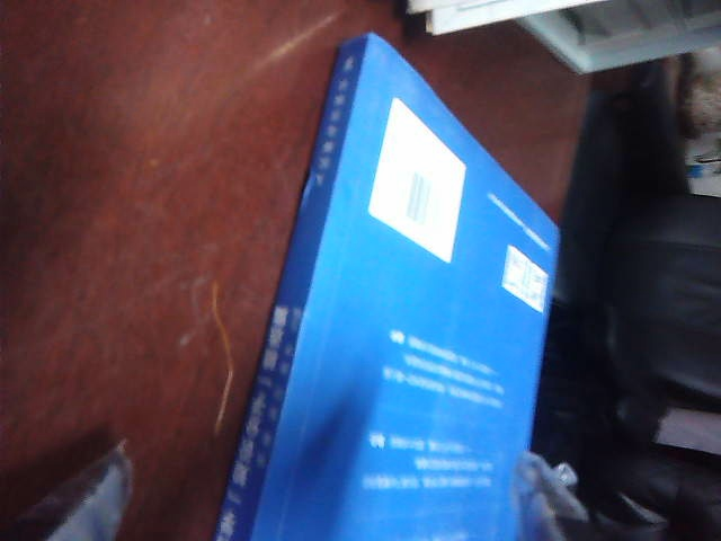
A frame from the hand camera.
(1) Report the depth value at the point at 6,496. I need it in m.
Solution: About 0.104m.
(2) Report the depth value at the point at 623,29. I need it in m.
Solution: About 0.330m.
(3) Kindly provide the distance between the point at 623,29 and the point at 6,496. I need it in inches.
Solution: Best guess: 15.1in.
